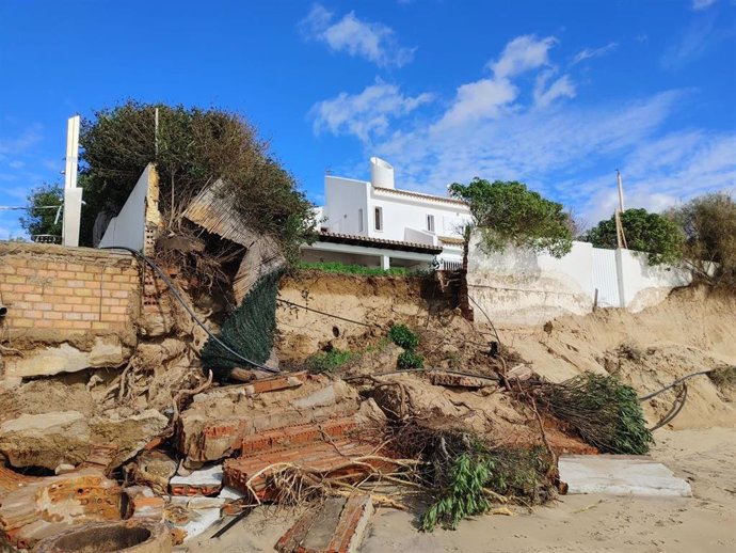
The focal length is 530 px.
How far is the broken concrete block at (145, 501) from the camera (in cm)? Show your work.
Edges: (128, 504), (166, 504)
Actual size ~ 30.6 cm
Size in the image = 166 - 128 = 38 px
Depth = focal length * actual size / size in the image = 530 * 30.6 / 38 = 426.8 cm
